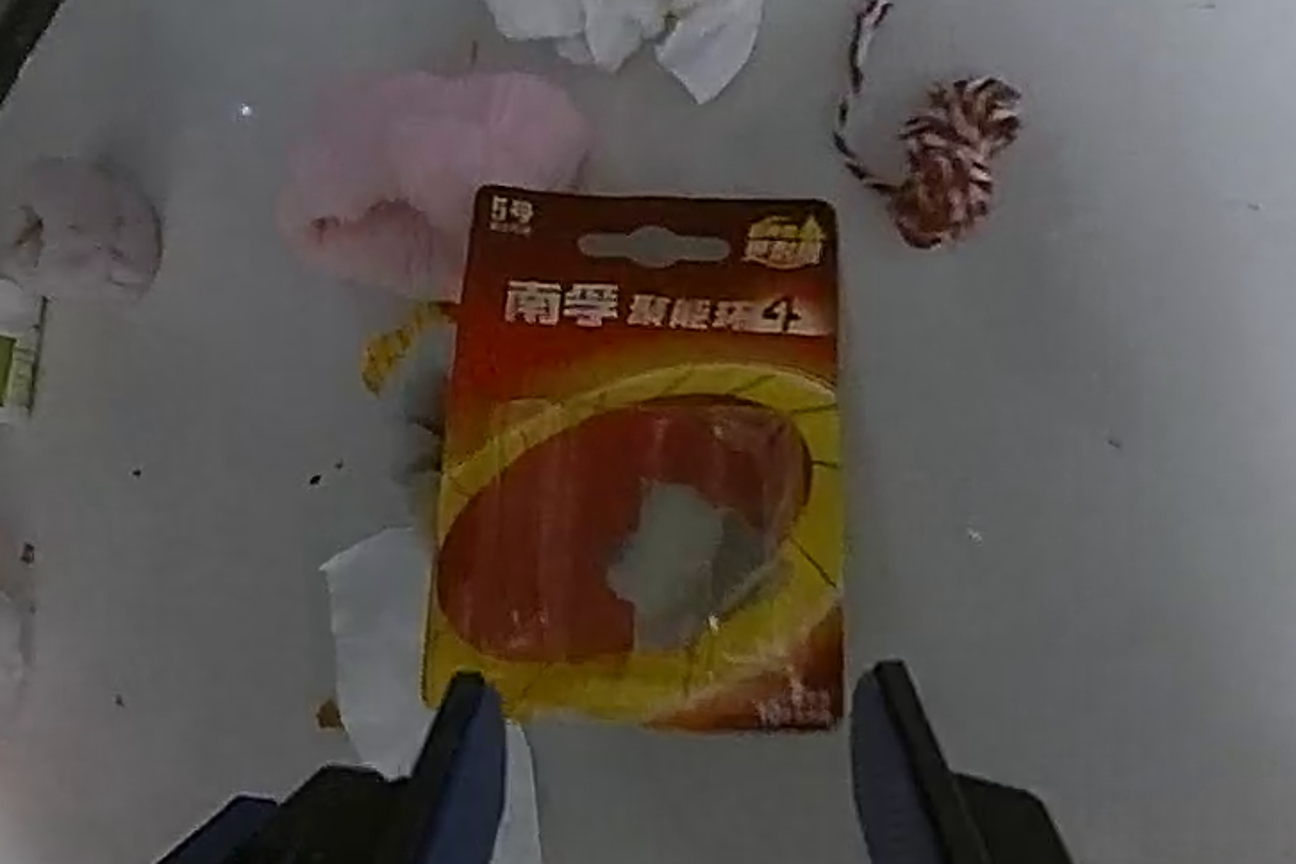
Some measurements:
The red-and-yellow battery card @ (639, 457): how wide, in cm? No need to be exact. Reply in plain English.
The real-world width of the red-and-yellow battery card @ (639, 457) is close to 8 centimetres.
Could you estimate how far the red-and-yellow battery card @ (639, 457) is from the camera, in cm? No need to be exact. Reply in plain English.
The range from the camera to the red-and-yellow battery card @ (639, 457) is 22 centimetres.
